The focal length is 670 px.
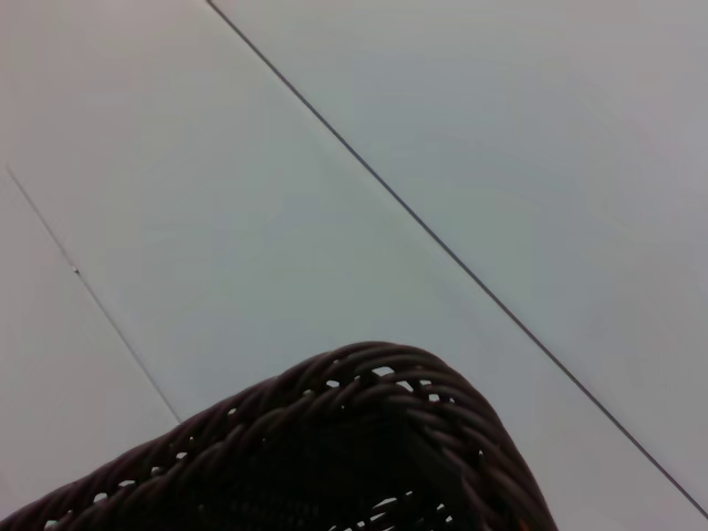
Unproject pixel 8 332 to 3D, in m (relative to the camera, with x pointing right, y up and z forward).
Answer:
(-0.448, -0.083, 0.858)

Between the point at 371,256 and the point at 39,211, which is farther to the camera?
the point at 39,211

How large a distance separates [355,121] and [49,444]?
558mm

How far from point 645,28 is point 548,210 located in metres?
0.15

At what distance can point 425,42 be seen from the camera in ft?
1.93

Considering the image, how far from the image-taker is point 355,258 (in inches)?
24.43

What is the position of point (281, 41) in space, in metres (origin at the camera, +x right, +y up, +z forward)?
(-0.078, 0.220, 0.656)

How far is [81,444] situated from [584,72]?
0.68m

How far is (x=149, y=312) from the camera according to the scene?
0.74m

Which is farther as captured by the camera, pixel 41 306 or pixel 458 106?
pixel 41 306

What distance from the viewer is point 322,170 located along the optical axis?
63.6 centimetres

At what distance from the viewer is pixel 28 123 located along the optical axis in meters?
0.82

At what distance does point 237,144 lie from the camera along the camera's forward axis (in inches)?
26.85

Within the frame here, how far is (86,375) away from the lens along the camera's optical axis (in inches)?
31.15

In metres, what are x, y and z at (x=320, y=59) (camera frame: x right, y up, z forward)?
(-0.039, 0.197, 0.637)

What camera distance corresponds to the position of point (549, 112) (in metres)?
0.54

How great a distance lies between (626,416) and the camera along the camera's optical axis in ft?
1.72

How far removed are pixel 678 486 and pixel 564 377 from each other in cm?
11.4

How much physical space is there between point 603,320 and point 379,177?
0.23m

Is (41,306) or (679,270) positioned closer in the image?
(679,270)

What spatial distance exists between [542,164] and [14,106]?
653 mm
